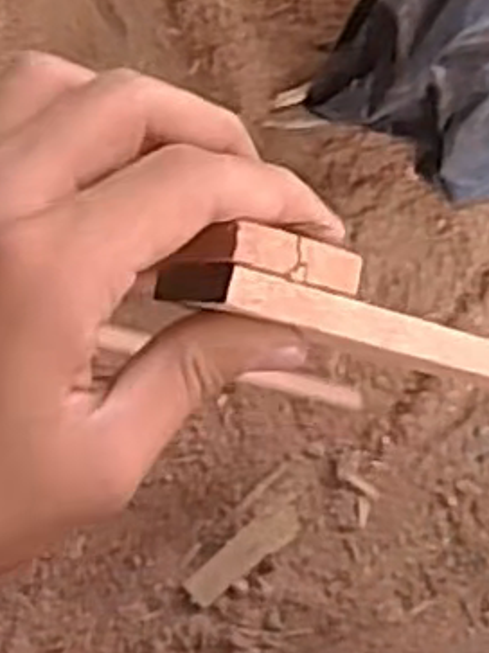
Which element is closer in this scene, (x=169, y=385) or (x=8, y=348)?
(x=8, y=348)

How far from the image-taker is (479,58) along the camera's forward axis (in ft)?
2.222

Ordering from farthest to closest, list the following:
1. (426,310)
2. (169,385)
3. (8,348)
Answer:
(426,310)
(169,385)
(8,348)

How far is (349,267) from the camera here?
264 mm

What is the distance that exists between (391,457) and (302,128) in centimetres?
24.4

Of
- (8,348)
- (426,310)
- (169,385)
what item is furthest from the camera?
(426,310)

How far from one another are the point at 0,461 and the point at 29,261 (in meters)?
0.043

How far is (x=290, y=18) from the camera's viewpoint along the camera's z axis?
0.836 m

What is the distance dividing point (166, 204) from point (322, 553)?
0.488 metres

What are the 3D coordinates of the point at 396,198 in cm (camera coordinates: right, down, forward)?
(10.4, -8.7, 77.4)

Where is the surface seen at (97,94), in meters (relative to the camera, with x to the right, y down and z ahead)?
(-0.032, -0.051, 0.248)

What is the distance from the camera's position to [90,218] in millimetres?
224

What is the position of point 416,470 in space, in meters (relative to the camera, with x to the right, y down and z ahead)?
(0.108, 0.091, 0.705)

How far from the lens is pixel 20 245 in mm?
215

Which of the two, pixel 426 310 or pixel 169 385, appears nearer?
pixel 169 385

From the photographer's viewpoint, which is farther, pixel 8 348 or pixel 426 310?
pixel 426 310

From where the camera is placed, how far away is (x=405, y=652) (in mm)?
666

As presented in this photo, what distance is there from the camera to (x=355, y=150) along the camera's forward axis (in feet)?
2.589

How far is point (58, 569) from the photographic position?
0.701 m

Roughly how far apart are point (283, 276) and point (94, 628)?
490mm

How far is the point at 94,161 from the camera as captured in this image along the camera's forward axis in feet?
0.804

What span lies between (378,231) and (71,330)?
0.561 meters

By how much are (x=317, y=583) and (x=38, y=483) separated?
473 mm
